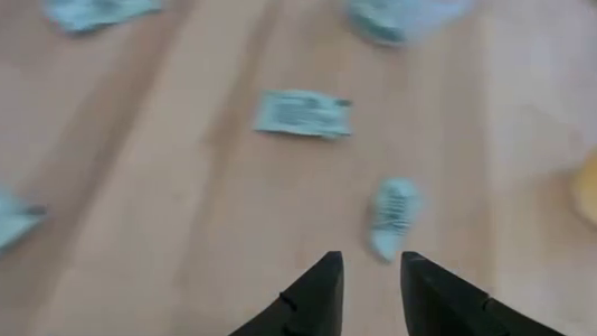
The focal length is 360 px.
If I want to set a napkin beside the small packet seen at (300, 112) on the side facing the pale green packet seen at (6, 217), which side of the small packet seen at (300, 112) is that in the image, right or left?
=> Left
To stretch a string straight from the camera to one object, which needs the longer string, the pale green packet seen at (6, 217) or the small packet seen at (300, 112)?
=> The small packet
Suppose a haze effect is added that grows stronger toward the bottom of the picture; which of the small packet seen at (300, 112) or the pale green packet seen at (6, 217) looks hazier?
=> The pale green packet
If y counts upward from the bottom of the image, does min(y of the small packet seen at (300, 112), y of the pale green packet seen at (6, 217)) equal the y of the small packet seen at (300, 112)?
=> No
If the gripper drifted off the pale green packet seen at (6, 217) and ended up over the small packet seen at (300, 112), which way did it drift, right or left?
=> Right
